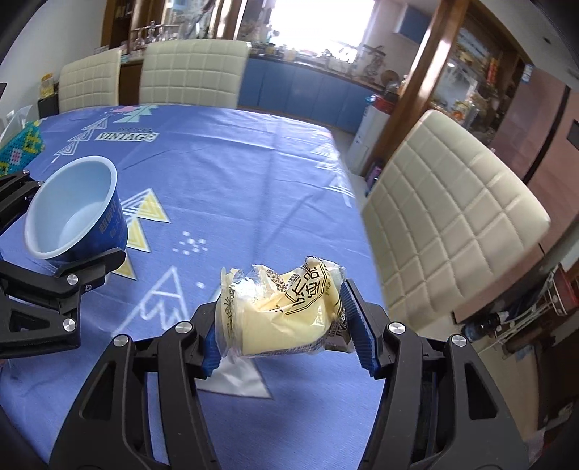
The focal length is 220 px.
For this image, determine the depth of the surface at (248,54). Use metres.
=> 0.536m
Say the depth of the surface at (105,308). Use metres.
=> 0.152m
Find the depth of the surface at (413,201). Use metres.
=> 0.433m
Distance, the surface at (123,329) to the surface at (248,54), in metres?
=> 0.761m
